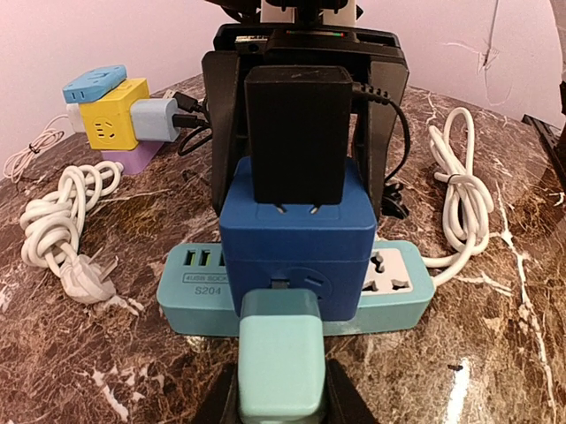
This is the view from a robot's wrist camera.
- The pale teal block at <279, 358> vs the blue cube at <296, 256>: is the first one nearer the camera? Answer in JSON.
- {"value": true}
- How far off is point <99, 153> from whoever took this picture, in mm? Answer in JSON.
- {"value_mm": 349}
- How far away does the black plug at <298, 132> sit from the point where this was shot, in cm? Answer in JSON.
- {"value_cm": 9.9}
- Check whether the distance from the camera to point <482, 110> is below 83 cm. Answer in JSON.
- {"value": true}
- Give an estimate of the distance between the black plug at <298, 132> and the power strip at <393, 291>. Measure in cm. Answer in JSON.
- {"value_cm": 10.6}
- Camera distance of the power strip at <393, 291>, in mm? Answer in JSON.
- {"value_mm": 155}
